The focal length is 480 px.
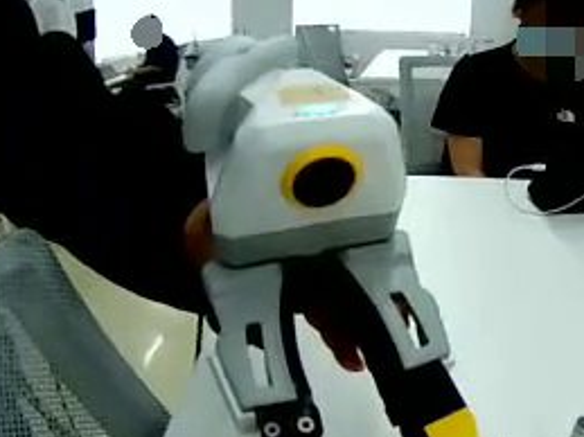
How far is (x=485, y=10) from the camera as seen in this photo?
3.903m

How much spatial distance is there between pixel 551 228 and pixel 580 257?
0.078 m

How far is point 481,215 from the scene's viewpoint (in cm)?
56.1

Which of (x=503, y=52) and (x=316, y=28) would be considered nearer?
(x=503, y=52)

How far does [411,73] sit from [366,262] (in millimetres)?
1148

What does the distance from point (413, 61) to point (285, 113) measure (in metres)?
1.187

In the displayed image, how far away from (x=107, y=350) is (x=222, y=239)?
0.167 metres

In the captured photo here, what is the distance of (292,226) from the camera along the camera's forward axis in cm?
17.7

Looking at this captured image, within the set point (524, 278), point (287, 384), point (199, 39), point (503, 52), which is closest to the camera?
point (287, 384)

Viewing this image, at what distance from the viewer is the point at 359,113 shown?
0.158 m

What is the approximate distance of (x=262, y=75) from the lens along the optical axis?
0.580 feet

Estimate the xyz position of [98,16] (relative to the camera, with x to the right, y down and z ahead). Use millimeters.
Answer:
(-2306, -2227, 4674)

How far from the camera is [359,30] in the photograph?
4.258 meters

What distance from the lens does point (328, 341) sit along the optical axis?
0.785 feet

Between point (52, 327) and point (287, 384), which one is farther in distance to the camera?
point (52, 327)

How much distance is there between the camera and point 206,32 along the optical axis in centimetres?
456.9

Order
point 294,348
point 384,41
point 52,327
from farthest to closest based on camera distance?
1. point 384,41
2. point 52,327
3. point 294,348

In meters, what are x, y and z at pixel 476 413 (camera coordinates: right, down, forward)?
(0.116, 0.127, 0.272)

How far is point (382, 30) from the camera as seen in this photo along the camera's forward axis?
165.78 inches

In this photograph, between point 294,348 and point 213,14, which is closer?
point 294,348

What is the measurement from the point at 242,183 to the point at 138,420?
0.215 m

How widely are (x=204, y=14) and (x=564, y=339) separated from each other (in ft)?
15.913

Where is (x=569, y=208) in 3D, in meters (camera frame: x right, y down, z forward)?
(0.364, -0.022, 0.555)
